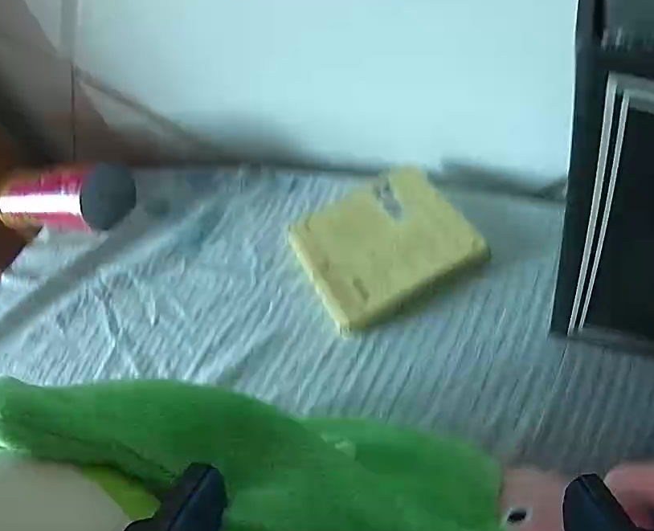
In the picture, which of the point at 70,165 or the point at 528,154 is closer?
the point at 528,154

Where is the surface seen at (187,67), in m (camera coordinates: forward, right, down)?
(0.376, -0.117, -0.166)

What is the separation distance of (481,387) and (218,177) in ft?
1.066

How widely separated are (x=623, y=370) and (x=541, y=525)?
134 millimetres

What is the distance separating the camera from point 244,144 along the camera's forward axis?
0.429m

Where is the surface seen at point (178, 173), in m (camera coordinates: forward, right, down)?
(0.498, -0.155, -0.099)

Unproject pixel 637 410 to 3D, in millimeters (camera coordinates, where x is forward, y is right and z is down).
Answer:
(230, 174, 77)

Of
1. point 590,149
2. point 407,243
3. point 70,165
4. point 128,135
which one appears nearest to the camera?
point 590,149

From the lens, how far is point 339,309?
1.080ft

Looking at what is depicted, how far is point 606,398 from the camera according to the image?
24.2 centimetres

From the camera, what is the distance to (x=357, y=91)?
1.088 ft

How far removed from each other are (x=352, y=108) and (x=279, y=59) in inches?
2.54

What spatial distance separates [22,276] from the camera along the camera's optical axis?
0.524m

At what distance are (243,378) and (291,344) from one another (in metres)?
0.041

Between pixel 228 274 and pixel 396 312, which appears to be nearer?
pixel 396 312

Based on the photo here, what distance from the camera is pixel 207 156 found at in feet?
1.527

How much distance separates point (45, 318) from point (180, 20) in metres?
0.317

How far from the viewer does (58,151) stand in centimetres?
56.1

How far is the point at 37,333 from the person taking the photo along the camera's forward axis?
1.469 ft

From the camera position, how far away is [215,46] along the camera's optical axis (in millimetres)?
348

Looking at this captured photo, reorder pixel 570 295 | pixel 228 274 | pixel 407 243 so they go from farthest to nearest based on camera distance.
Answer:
pixel 228 274 → pixel 407 243 → pixel 570 295

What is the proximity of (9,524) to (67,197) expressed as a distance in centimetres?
43.0
